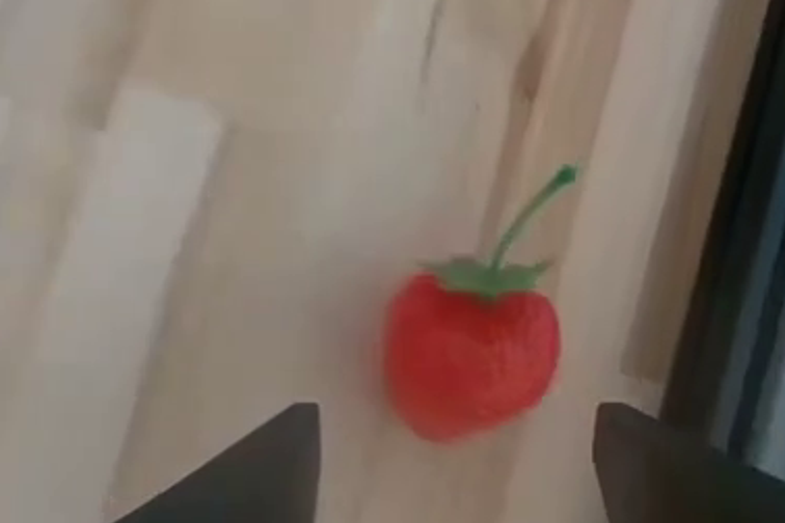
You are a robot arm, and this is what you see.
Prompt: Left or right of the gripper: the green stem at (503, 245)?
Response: Right

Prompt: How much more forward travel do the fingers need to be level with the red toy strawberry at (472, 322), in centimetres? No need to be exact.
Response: 3 centimetres

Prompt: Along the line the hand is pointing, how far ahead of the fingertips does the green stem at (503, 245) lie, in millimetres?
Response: 59 millimetres

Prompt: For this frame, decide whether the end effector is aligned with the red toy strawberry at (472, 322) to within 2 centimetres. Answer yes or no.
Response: Yes

